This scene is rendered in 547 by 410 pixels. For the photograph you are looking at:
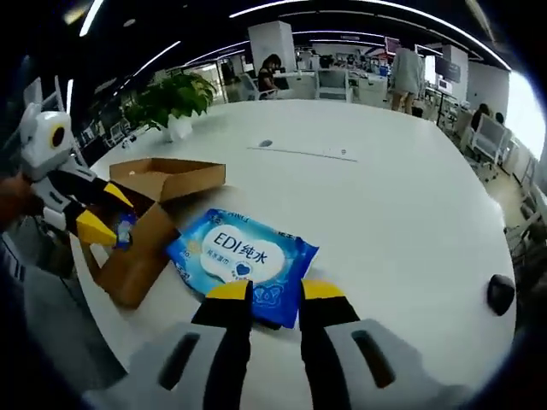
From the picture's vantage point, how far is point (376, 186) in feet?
1.014

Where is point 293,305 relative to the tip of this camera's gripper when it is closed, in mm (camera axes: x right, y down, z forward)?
(7, 45, 26)

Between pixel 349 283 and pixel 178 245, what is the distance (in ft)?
0.734

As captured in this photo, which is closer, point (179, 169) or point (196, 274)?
point (196, 274)

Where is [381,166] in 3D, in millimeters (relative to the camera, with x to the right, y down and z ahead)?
(242, -79, 351)

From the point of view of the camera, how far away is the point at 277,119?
642 millimetres

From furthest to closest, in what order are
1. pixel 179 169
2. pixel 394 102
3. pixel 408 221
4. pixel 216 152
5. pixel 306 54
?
pixel 306 54
pixel 394 102
pixel 216 152
pixel 179 169
pixel 408 221

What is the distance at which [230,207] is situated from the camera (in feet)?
1.039

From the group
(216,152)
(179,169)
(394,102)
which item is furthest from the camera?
(394,102)

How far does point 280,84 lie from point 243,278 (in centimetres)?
328.2

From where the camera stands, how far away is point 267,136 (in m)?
0.526

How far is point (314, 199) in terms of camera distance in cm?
30.6

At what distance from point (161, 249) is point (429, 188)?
0.521 meters

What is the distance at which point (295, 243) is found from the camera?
0.207 metres

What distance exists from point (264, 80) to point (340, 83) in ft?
3.712

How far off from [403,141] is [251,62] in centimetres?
582.3

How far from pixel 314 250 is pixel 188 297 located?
0.587 ft

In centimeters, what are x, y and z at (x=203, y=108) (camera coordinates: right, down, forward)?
(-27.7, -36.5, 60.1)

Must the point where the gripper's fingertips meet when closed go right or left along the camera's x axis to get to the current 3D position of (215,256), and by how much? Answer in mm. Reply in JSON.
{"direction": "left", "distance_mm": 82}

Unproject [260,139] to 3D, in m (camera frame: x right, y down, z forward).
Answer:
(-0.042, -0.185, 0.514)

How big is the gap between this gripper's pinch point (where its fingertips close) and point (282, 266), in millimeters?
64

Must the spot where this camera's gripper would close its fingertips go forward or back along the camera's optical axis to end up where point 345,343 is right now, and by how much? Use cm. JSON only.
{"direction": "back", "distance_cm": 8.3}

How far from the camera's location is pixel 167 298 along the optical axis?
0.197 metres

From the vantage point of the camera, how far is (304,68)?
413.7cm

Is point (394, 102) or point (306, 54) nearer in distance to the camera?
point (394, 102)

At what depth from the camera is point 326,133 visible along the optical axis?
497 mm

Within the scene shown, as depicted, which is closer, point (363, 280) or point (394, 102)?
point (363, 280)
